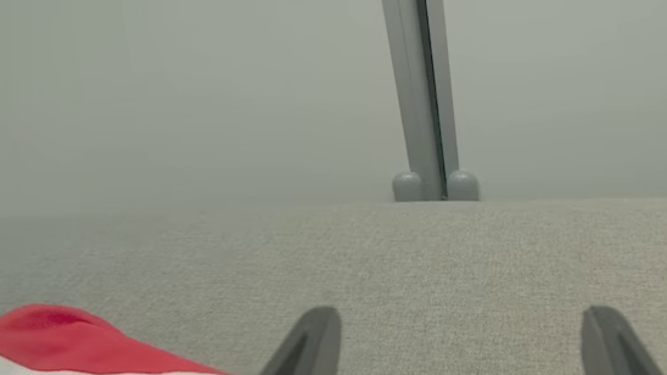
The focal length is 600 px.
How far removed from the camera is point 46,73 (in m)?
0.88

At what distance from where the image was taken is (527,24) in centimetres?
65.3

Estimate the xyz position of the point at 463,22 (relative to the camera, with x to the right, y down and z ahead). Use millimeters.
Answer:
(144, -182, 677)

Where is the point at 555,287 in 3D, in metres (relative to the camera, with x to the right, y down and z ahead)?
(0.121, 0.054, 0.311)

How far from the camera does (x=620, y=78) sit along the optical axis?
64.2cm

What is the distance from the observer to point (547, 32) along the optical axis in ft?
2.13

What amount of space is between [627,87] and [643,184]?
0.12 meters

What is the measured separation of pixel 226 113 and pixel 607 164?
485 mm

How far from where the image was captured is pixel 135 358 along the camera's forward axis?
0.26m

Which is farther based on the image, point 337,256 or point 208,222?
point 208,222

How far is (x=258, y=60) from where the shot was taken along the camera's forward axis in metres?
0.78

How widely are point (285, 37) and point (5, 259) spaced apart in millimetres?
402

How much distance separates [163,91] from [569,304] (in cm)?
66.3

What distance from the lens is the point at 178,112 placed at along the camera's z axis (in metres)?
0.85

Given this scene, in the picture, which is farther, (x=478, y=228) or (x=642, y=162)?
(x=642, y=162)

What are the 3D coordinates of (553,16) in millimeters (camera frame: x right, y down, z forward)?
(234, -184, 639)

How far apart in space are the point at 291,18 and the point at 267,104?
0.374 feet

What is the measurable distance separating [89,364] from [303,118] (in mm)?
569

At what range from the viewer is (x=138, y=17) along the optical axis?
803 millimetres

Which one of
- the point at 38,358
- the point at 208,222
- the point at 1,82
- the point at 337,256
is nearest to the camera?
the point at 38,358

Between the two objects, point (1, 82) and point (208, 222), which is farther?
point (1, 82)

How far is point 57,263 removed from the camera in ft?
1.50

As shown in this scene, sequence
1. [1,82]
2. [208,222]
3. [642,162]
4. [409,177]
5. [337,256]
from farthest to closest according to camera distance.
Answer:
[1,82], [409,177], [642,162], [208,222], [337,256]
